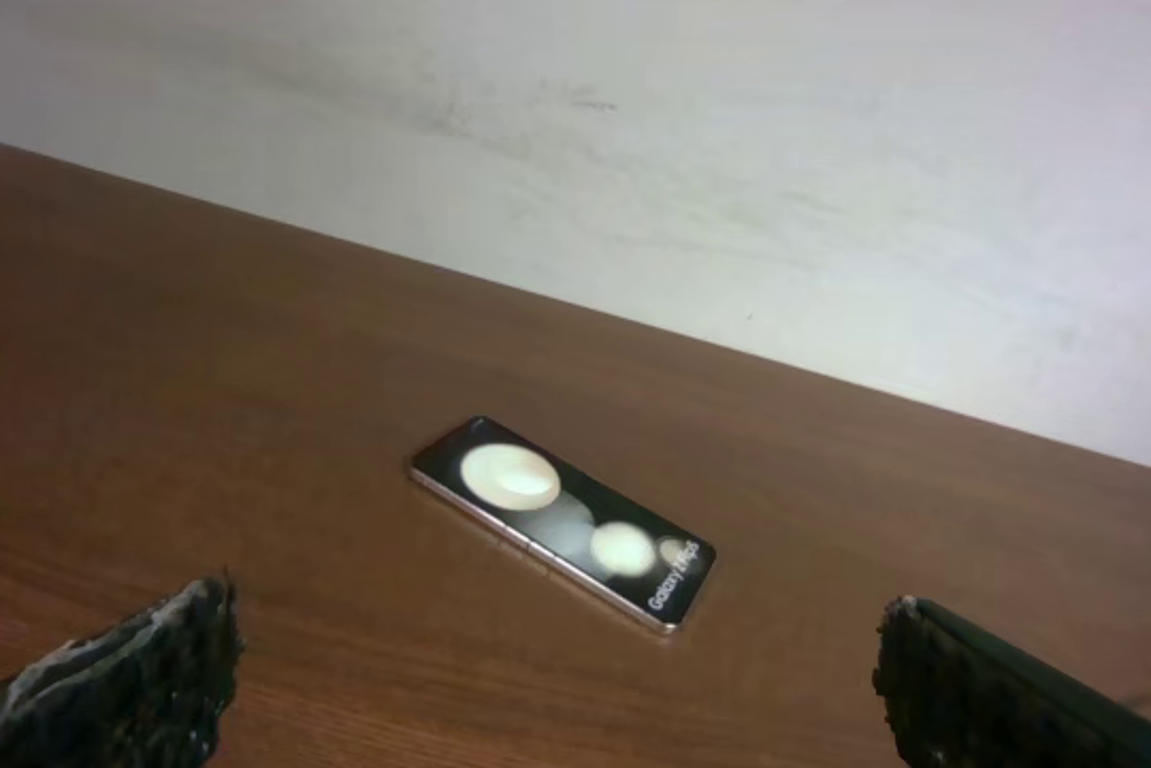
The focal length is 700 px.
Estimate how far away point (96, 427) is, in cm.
34.6
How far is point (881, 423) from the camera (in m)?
0.58
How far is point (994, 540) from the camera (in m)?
0.47
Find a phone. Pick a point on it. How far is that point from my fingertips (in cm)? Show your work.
Where the fingertips would meet: at (566, 630), depth ≈ 9.5 cm
Phone: at (563, 519), depth ≈ 36.9 cm
Forward = object depth - fingertip depth = 36.9 - 9.5 = 27.4 cm
Right of the fingertips ≈ -0.4 cm
Down from the fingertips ≈ 3.7 cm
Total distance = √(forward² + right² + down²) = √(27.4² + (-0.4)² + 3.7²) = 27.7 cm
